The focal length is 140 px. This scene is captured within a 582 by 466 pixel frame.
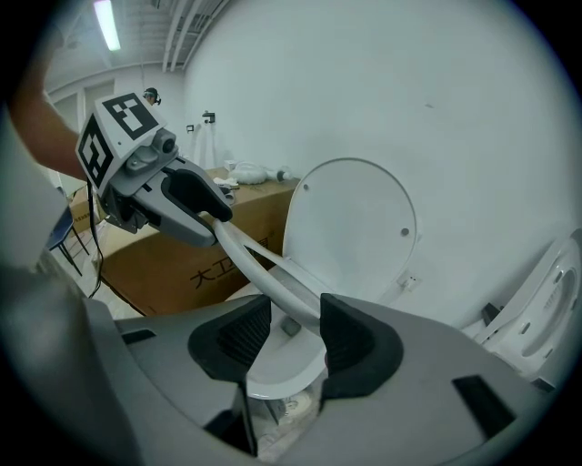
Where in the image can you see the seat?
[260,263]

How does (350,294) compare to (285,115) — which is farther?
(285,115)

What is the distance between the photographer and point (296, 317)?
9.7 centimetres

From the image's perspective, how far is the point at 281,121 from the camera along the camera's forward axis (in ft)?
1.95

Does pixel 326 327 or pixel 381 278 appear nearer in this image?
pixel 326 327

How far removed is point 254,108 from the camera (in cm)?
68.0

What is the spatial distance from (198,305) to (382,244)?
0.66 meters

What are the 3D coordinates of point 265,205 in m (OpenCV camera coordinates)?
(-0.095, -0.089, 0.481)

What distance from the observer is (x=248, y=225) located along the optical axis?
46.7 cm

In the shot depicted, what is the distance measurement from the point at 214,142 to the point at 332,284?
166.8 centimetres

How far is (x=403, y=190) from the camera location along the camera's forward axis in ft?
0.74

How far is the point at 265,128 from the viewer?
0.68 metres

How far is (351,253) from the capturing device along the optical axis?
34.1 centimetres

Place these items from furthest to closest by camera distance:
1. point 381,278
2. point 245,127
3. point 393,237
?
point 245,127 → point 381,278 → point 393,237

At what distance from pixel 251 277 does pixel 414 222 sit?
0.30m

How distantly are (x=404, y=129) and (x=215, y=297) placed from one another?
0.91 m

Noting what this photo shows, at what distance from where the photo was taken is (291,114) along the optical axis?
54.1 centimetres

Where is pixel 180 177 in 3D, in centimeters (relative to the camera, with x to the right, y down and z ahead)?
(-14.8, -6.9, 14.6)
